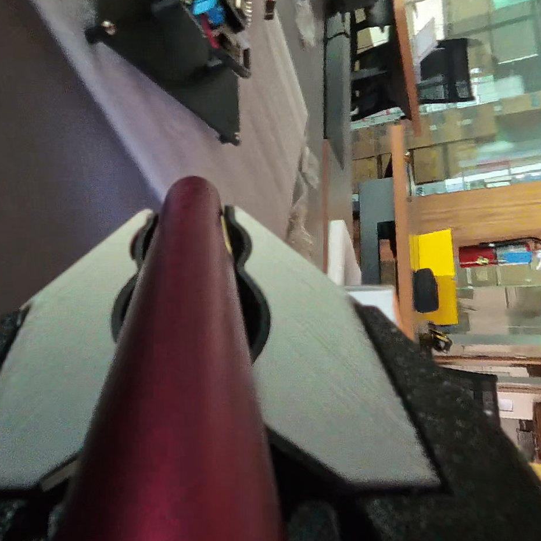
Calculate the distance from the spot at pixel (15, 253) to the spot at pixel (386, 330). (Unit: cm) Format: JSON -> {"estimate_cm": 11.6}
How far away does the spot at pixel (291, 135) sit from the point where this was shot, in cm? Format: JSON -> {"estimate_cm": 43.6}
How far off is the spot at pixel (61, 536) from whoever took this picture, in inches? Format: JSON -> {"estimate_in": 1.8}
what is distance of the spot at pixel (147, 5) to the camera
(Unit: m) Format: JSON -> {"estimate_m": 0.205}
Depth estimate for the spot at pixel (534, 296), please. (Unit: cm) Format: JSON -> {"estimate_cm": 424.9}
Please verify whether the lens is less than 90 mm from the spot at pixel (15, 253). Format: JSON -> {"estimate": false}
